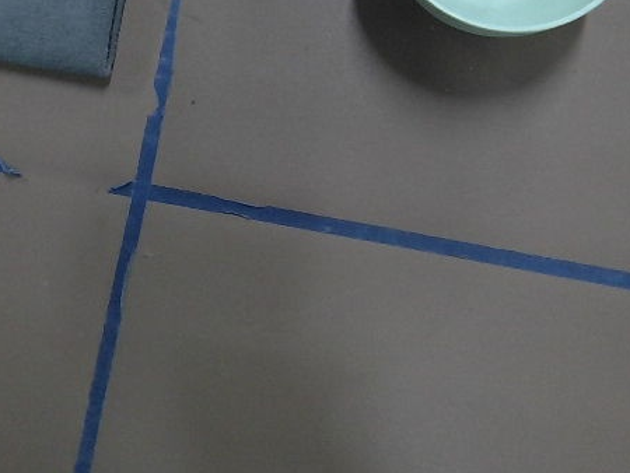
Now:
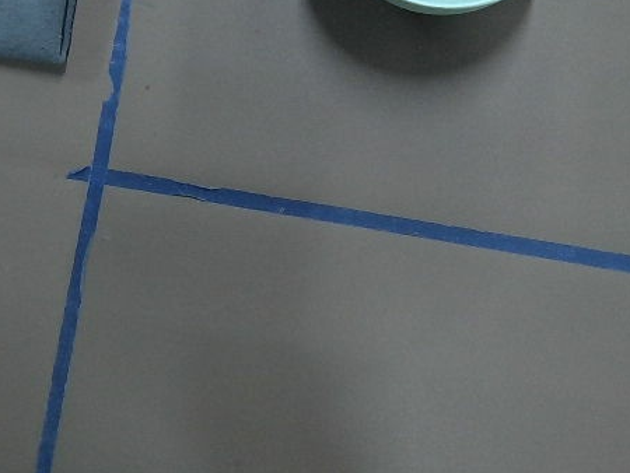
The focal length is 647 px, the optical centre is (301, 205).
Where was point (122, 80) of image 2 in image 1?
[168, 94]
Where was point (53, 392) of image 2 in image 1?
[91, 410]
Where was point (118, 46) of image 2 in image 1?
[164, 60]
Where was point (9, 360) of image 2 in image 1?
[46, 376]
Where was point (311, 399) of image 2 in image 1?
[354, 422]
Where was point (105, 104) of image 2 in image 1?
[150, 118]
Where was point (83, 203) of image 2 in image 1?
[125, 219]
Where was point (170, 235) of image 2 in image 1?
[213, 253]
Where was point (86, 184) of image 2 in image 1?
[128, 199]
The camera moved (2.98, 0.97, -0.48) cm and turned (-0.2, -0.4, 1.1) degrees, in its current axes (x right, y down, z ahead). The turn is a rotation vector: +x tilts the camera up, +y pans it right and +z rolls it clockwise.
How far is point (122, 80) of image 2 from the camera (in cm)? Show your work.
In image 1: (168, 94)
Lens distortion: small
Without the rotation = (168, 94) rotated by (0.2, 0.4, -1.1) degrees = (170, 94)
Shift in x = 170 - 122 = 48 px
Pixels from centre = 170 - 301 = -131 px
Depth = (focal length * move right - pixels from centre * move ahead) / shift = (647 * 2.98 - (-131) * (-0.48)) / 48 = (1928.06 - 62.88) / 48 = 1865.18 / 48 = 38.9 cm
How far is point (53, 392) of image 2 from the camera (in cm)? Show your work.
In image 1: (91, 410)
Lens distortion: small
Without the rotation = (91, 410) rotated by (0.2, 0.4, -1.1) degrees = (100, 411)
Shift in x = 100 - 53 = 47 px
Pixels from centre = 100 - 301 = -201 px
Depth = (focal length * move right - pixels from centre * move ahead) / shift = (647 * 2.98 - (-201) * (-0.48)) / 47 = (1928.06 - 96.48) / 47 = 1831.58 / 47 = 39.0 cm
